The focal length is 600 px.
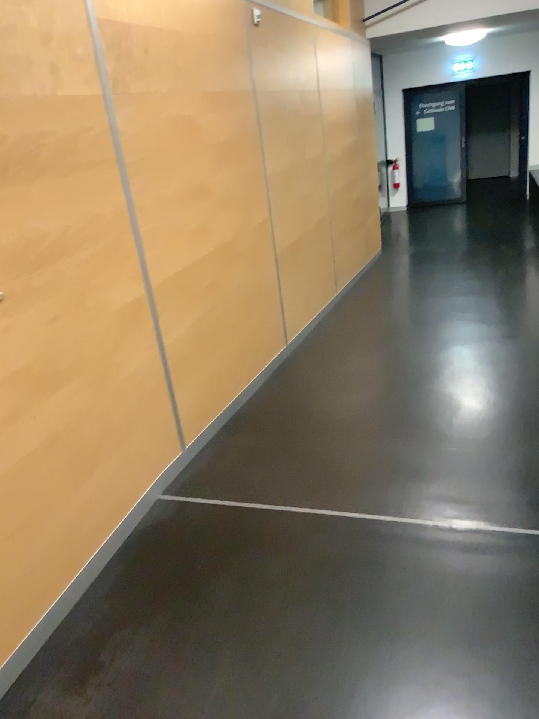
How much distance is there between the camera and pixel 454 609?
68.6 inches

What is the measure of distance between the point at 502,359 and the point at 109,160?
8.48 ft

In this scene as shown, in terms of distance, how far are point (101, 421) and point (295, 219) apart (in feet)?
8.76

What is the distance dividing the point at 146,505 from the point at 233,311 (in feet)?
4.15

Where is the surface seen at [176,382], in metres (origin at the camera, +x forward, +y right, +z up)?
(2.68, -0.41, -0.14)

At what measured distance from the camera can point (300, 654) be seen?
167cm

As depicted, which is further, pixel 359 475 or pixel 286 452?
pixel 286 452

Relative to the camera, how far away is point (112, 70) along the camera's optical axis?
7.15 ft

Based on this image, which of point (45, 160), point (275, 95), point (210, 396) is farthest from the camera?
point (275, 95)

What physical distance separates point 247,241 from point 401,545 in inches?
80.1

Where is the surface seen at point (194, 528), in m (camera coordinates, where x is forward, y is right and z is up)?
(2.28, -0.28, -0.67)

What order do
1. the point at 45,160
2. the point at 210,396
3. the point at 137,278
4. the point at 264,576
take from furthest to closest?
the point at 210,396 > the point at 137,278 > the point at 264,576 > the point at 45,160

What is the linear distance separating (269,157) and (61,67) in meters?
2.11

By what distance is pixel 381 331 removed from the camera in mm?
4438

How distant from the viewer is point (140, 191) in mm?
2379

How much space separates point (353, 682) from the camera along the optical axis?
157cm

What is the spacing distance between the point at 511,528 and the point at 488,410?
1.00 meters

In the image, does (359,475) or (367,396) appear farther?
(367,396)

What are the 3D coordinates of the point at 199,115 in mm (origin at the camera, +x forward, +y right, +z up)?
(2877, -332, 1140)

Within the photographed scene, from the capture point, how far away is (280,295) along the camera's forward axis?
13.4ft

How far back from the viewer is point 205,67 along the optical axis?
2932mm

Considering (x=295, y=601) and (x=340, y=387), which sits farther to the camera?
(x=340, y=387)

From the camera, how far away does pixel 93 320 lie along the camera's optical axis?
6.86 ft
